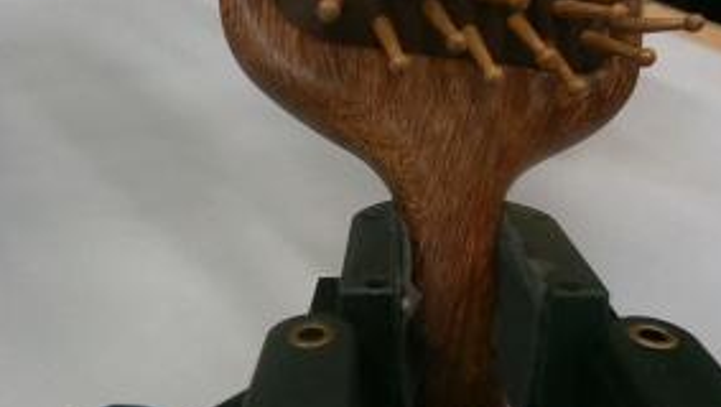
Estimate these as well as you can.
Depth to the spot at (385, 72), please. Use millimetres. 82 mm
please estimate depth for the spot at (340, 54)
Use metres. 0.082 m
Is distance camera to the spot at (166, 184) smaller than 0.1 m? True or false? false
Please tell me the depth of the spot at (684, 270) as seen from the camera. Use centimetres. 22.1 cm
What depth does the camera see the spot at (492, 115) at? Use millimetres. 81 mm
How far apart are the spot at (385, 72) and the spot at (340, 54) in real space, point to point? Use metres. 0.007 m
